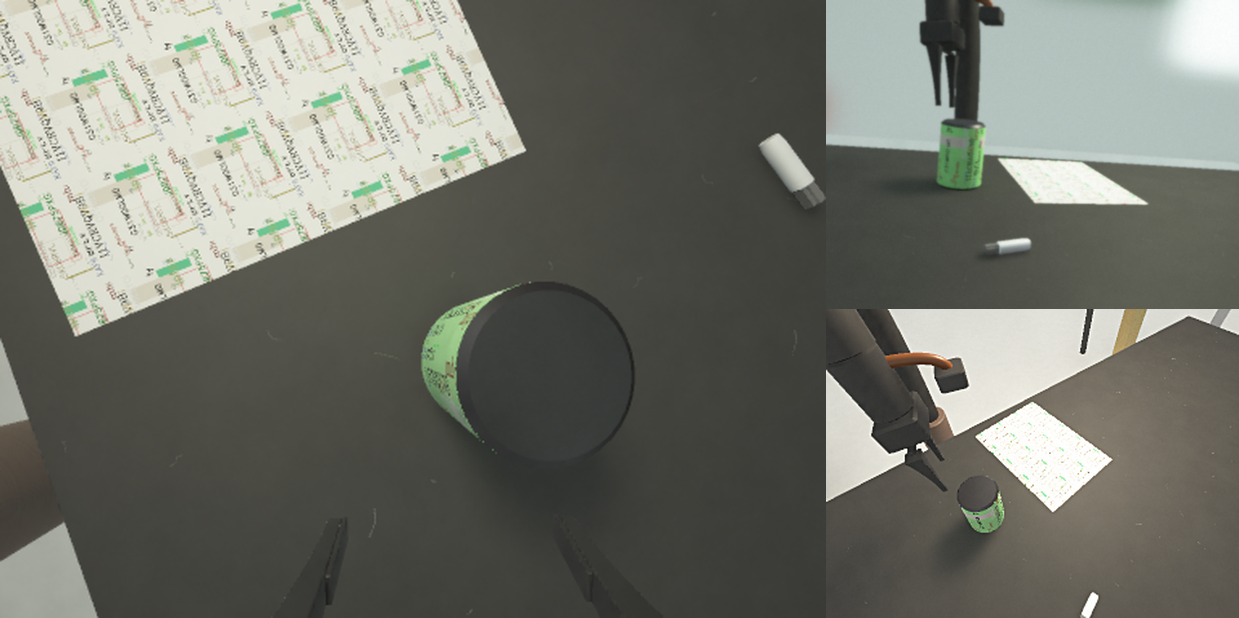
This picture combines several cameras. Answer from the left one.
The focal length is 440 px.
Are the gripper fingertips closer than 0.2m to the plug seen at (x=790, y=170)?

No

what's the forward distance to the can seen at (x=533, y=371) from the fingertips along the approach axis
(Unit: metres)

0.027m

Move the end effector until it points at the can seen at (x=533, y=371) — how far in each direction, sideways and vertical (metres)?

0.034m to the right and 0.046m up

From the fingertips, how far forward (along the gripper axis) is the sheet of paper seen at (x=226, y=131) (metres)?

0.138m

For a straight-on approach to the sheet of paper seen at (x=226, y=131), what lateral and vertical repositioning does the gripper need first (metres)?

0.128m to the left and 0.172m up

